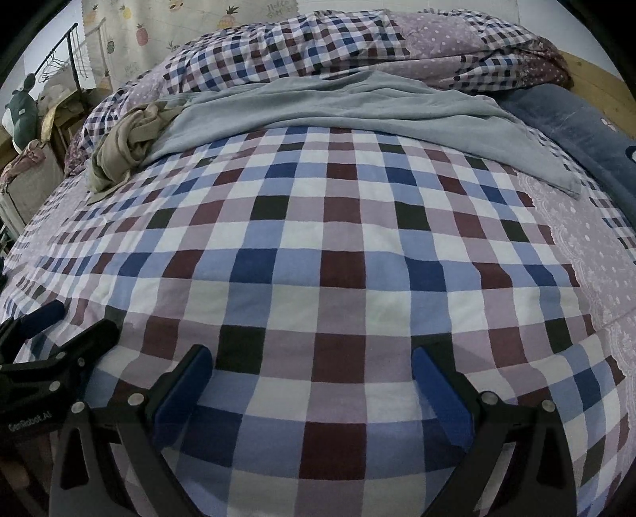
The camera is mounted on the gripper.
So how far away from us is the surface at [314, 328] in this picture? 4.6 inches from the camera.
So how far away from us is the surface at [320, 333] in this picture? 4.5 inches from the camera.
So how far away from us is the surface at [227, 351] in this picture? 4.4 inches from the camera.
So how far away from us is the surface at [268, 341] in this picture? 4.5 inches from the camera.
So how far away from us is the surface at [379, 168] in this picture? 7.5 inches from the camera.
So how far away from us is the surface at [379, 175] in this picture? 7.2 inches from the camera.
